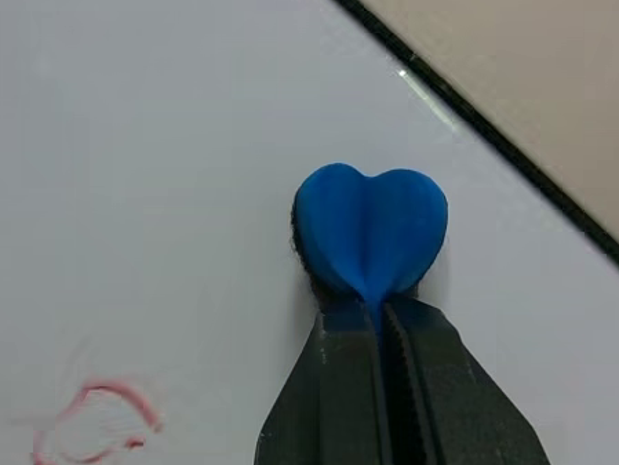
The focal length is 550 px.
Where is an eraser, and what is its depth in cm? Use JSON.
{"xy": [370, 233], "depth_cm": 9.9}
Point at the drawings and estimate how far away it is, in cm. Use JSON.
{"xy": [88, 431], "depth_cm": 11.7}
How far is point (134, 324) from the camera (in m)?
0.117
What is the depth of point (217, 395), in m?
0.114
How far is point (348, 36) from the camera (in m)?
0.118
